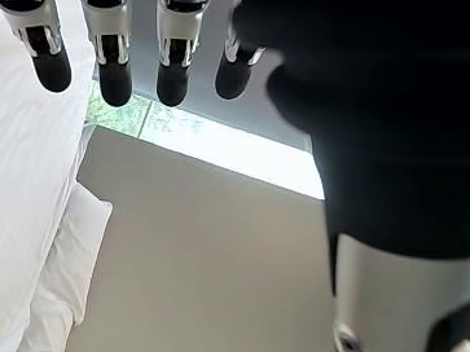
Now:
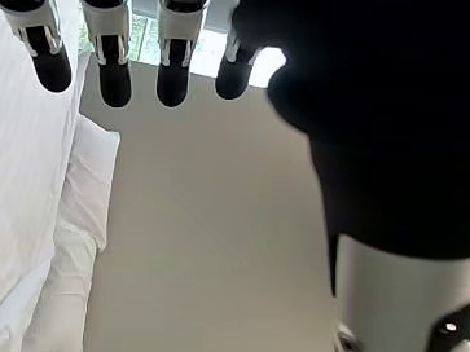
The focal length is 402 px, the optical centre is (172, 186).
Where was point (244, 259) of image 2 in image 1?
[223, 347]
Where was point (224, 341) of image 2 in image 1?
out of view
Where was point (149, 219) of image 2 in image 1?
[131, 294]
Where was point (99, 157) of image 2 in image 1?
[88, 225]
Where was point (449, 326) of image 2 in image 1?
on the gripper
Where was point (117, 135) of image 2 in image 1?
[109, 205]
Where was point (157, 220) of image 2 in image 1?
[139, 296]
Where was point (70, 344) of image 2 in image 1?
out of view
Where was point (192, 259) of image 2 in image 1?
[170, 342]
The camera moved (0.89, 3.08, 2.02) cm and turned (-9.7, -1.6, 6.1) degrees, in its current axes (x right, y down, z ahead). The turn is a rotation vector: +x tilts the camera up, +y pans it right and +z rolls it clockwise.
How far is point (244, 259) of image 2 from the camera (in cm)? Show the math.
Match in image 1: (223, 347)
Lens distortion: small
With the camera's turn undone = (223, 347) rotated by (9.7, 1.6, -6.1) degrees = (244, 267)
Disparity in y = 267 - 259 = 8 px, too small to triangulate
Depth ≈ 162.7 cm
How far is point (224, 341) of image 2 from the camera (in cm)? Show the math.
Match in image 1: out of view, so can't triangulate
Depth ≈ 152.5 cm
